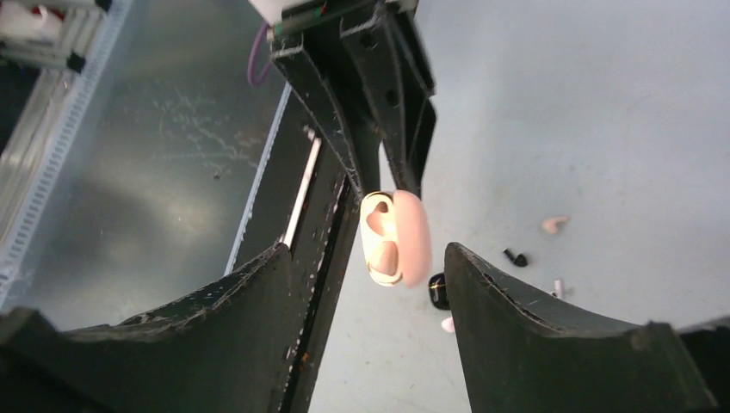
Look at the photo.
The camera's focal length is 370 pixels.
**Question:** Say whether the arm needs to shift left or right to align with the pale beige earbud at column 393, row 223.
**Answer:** right

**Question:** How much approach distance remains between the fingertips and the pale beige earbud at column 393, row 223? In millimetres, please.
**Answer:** approximately 42 millimetres

